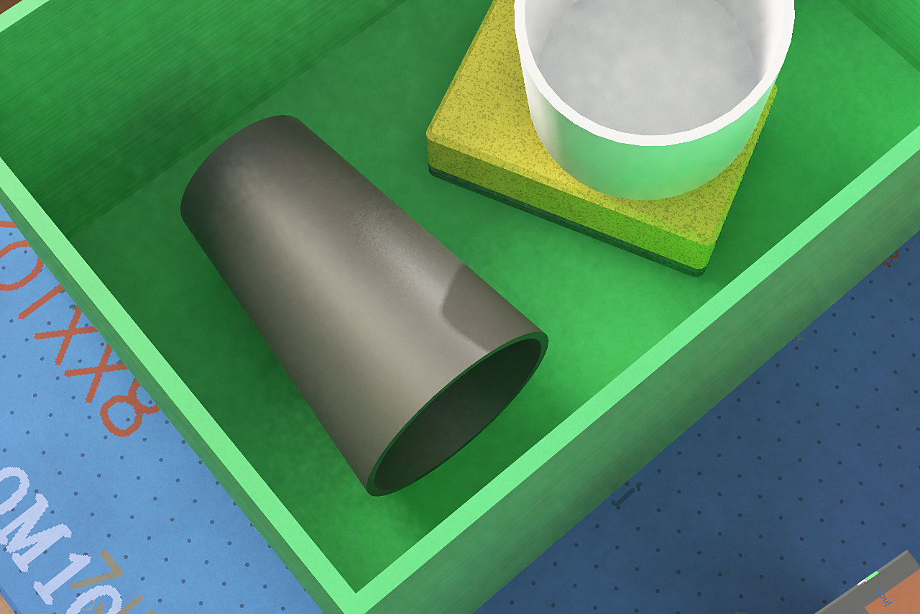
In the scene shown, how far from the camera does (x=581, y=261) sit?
493mm

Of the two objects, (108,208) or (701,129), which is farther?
(108,208)

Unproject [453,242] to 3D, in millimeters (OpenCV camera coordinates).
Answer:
(-2, -23, 497)

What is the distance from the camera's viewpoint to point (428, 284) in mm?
416

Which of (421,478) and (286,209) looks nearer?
(286,209)

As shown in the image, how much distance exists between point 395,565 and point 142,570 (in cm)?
15.2

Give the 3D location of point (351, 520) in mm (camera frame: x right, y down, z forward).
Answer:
(-36, 70, 458)

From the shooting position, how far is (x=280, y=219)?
428mm

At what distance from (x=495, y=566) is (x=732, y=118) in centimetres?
14.7

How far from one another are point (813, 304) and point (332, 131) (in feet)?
0.607

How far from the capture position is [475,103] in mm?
485

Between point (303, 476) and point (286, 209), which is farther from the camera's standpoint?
point (303, 476)

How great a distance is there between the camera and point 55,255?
0.367m

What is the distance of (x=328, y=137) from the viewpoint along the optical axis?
0.514m

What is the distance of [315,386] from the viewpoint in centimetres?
42.1

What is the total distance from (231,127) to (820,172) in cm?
21.7

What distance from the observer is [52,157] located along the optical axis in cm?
45.6

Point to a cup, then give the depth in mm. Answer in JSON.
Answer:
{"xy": [358, 303], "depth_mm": 413}
